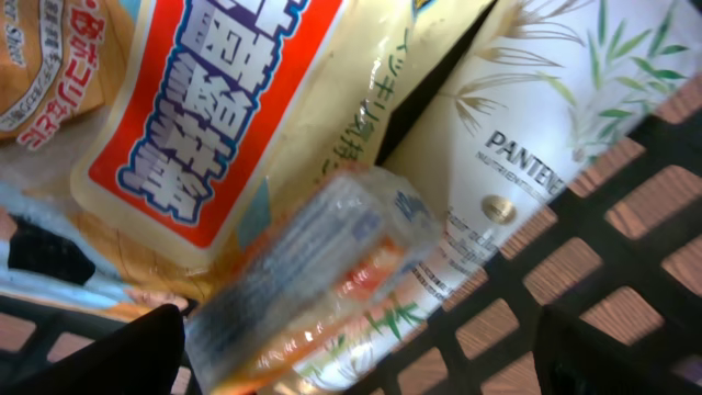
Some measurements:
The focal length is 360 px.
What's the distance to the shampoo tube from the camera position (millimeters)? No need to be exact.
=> 104 millimeters
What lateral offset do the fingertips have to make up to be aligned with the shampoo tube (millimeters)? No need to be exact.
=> right: 66 millimeters
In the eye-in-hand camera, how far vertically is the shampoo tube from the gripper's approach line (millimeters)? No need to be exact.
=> up: 62 millimeters
